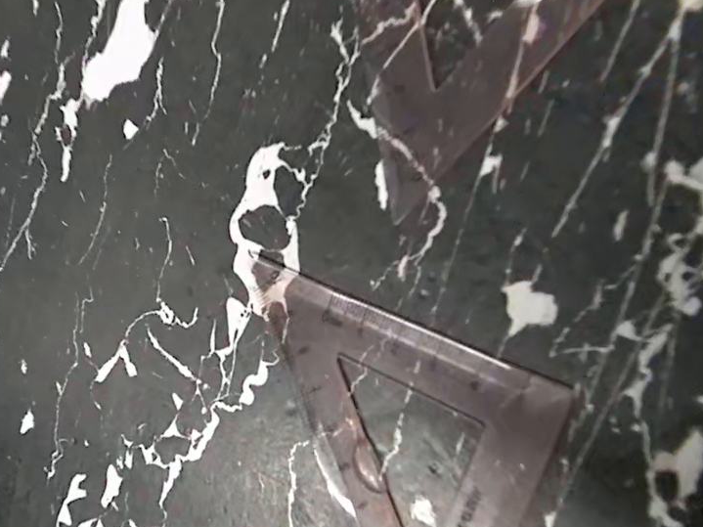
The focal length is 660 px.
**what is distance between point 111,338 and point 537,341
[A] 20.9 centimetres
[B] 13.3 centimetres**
[B] 13.3 centimetres

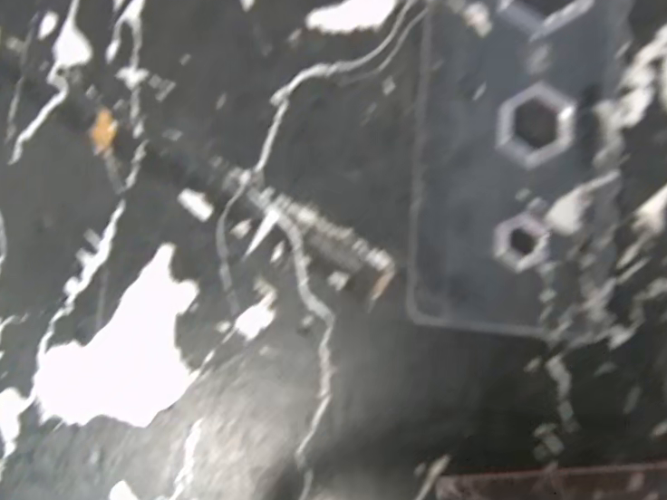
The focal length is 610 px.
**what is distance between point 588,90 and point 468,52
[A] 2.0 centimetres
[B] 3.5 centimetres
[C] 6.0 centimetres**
[A] 2.0 centimetres

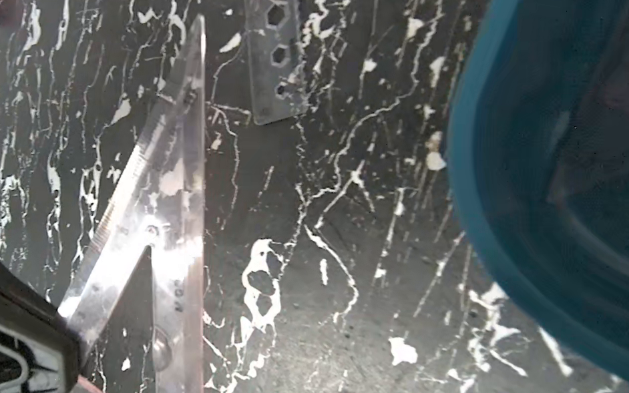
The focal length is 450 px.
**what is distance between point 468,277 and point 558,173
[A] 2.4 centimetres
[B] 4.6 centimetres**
[B] 4.6 centimetres

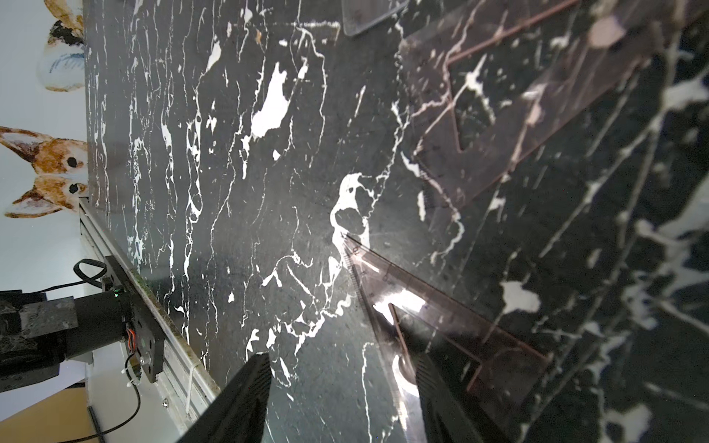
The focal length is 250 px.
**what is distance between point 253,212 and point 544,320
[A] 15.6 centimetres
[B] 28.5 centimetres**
[A] 15.6 centimetres

